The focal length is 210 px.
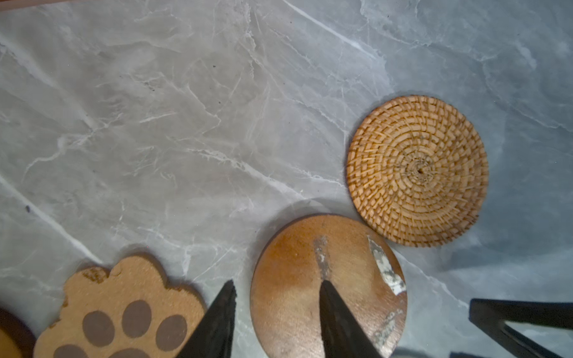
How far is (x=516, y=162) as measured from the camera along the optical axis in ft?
0.57

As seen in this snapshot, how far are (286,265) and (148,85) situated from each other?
6.43 inches

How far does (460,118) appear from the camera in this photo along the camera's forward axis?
167 mm

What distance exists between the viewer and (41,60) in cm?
15.2

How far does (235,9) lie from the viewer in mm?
163

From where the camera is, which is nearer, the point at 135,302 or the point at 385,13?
the point at 135,302

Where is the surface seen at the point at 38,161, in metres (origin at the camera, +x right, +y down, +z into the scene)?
(-0.185, -0.012, 0.150)

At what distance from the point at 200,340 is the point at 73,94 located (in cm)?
19.4

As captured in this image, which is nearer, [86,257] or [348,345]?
[348,345]

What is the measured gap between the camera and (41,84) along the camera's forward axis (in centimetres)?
15.2

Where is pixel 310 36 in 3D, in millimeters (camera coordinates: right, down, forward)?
(19, -106, 166)

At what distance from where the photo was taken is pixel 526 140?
0.18 m

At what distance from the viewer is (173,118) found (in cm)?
15.8

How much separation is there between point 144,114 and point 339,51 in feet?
0.52

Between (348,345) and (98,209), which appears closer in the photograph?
(348,345)

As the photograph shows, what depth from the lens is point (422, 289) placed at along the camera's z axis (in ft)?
0.55

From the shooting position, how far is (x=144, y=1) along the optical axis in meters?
0.16

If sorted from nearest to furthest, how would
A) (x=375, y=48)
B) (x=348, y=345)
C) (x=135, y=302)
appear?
(x=348, y=345)
(x=135, y=302)
(x=375, y=48)

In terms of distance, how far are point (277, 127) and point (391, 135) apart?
0.09 meters

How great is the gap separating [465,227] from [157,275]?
0.741 feet

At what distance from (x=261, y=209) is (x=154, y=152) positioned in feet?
0.30

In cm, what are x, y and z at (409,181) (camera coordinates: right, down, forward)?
(9.3, 0.2, 16.5)

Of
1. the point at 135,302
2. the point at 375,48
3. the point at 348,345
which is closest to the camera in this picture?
the point at 348,345
